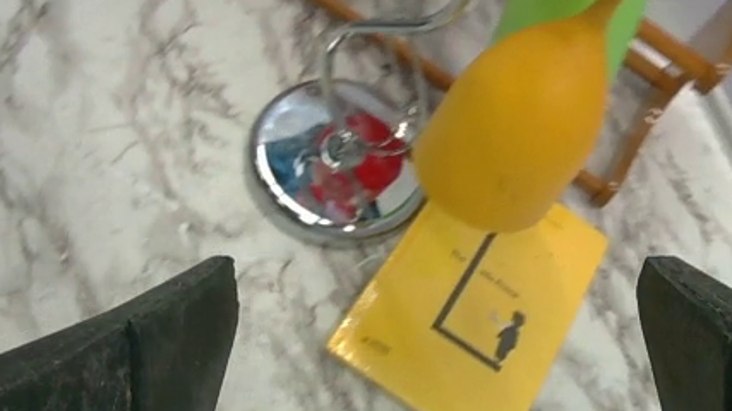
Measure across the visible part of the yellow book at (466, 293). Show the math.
Actual span ≈ 14.7 cm
Edge pixels: (396, 246), (555, 353)
Apparent span = √((555 - 396)² + (353 - 246)²) = 192 px
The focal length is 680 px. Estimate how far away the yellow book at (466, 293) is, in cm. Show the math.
Depth = focal length × actual span / apparent span = 680 × 14.7 / 192 = 52.1 cm
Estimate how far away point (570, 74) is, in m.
0.304
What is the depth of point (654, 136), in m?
0.682
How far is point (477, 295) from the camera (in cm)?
51.8
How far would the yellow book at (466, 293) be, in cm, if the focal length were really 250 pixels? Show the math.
Depth = focal length × actual span / apparent span = 250 × 14.7 / 192 = 19.1 cm
